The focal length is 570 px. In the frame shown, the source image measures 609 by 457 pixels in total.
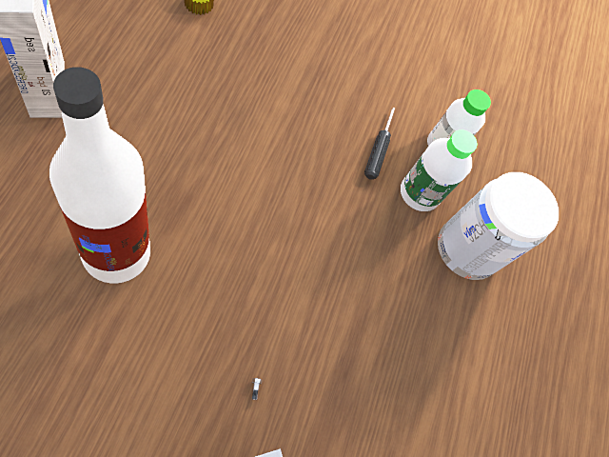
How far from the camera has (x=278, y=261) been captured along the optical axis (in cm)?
68.0

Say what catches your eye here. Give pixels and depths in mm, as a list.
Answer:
- box (30, 51): 586 mm
- bottle (462, 116): 722 mm

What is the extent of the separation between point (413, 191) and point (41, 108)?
46.3cm

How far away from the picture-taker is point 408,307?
0.69 metres

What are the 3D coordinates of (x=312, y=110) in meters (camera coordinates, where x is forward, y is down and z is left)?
(0.778, -0.159, -0.011)

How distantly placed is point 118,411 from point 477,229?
42.6cm

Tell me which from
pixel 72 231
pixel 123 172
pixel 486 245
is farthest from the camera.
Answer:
pixel 486 245

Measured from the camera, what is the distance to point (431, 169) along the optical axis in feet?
2.22

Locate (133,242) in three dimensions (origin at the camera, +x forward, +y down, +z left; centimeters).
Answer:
(55.2, 1.3, 16.6)

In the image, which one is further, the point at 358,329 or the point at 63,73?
the point at 358,329

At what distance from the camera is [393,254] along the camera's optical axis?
2.348 ft

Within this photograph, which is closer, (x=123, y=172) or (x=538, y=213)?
(x=123, y=172)

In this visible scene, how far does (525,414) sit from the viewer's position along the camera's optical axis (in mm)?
668

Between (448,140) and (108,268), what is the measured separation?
1.305 feet

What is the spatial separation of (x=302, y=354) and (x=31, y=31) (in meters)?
0.44

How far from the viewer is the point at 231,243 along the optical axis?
676mm

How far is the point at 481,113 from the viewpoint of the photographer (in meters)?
0.72

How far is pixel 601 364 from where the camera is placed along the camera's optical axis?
0.71 meters
